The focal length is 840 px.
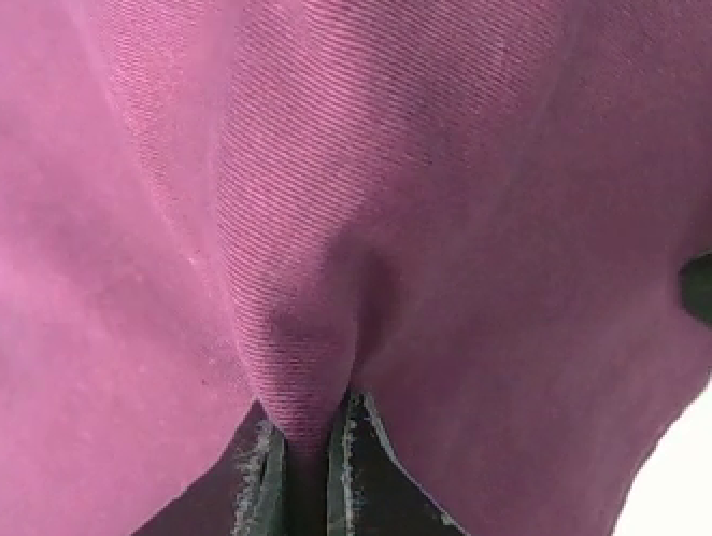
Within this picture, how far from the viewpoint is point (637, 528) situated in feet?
0.81

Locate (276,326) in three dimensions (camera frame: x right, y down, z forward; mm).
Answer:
(-11, 8, 120)

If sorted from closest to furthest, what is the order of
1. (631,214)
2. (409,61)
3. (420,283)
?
(409,61) → (420,283) → (631,214)

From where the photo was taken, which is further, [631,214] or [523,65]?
[631,214]

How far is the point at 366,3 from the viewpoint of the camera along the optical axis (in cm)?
11.4

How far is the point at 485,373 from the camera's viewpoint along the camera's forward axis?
0.16 metres

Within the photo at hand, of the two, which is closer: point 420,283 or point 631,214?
point 420,283

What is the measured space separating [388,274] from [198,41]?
4.5cm

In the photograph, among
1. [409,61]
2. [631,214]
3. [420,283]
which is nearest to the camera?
[409,61]

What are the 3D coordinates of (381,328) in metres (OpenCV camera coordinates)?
(0.004, 0.010, 0.136)

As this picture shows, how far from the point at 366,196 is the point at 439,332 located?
4.1 centimetres

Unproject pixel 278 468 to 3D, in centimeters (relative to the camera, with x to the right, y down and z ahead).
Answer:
(-1.0, 2.5, 10.5)

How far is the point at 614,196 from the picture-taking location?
156mm

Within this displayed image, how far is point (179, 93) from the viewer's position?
13.1cm

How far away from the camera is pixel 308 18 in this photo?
11.6 centimetres

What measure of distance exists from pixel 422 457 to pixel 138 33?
3.52 inches

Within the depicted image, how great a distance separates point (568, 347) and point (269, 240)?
0.08m

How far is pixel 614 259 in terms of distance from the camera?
0.16m

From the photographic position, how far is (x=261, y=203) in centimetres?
11.9

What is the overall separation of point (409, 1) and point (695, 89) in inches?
2.63

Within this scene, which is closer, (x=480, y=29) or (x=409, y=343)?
(x=480, y=29)

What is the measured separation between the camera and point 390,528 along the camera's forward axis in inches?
3.35

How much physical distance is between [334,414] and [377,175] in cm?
3.6
